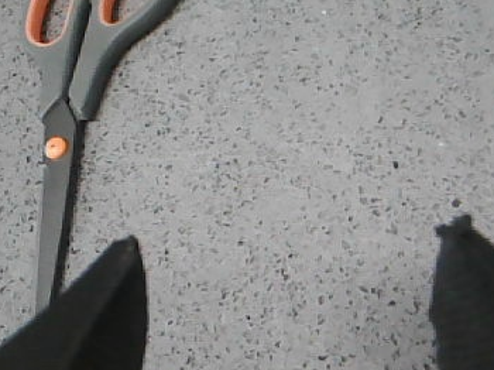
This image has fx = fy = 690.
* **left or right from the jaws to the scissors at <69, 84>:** Left.
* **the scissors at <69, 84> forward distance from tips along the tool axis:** 0.207 m.
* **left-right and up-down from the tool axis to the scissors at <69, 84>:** Left 0.102 m, down 0.037 m.
